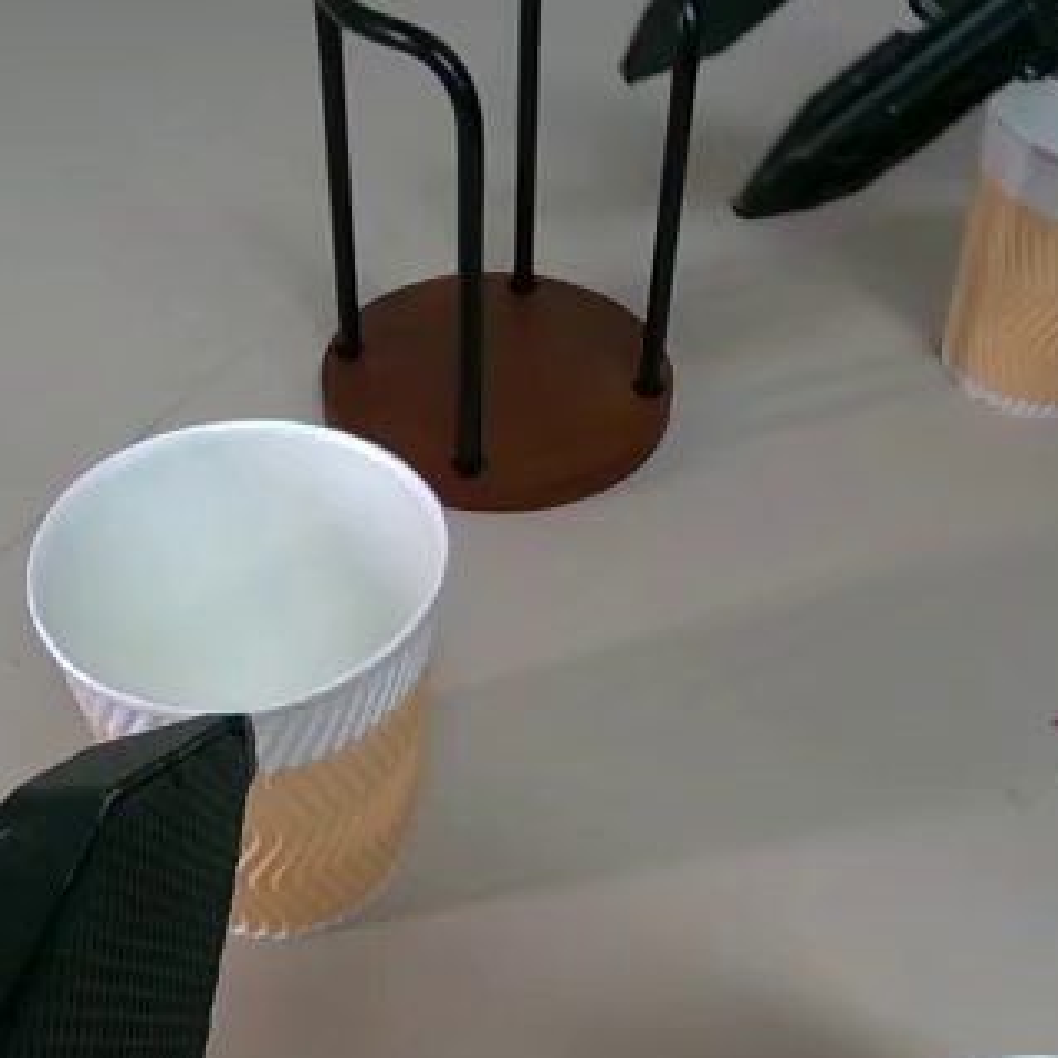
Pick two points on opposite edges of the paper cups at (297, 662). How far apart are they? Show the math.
Physical span ≈ 9.3 cm
Endpoints: (140, 443), (411, 820)
Span in the image = sqrt((411 - 140)^2 + (820 - 443)^2) = 464 px
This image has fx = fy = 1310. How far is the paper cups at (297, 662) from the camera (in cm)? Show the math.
Distance from the camera = focal length * physical span / span in the image = 1310 * 9.3 / 464 = 26.3 cm
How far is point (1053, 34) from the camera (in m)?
0.306
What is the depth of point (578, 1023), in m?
0.266
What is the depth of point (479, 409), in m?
0.347
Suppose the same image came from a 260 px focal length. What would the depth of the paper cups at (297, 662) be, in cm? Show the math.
Distance from the camera = focal length * physical span / span in the image = 260 * 9.3 / 464 = 5.2 cm
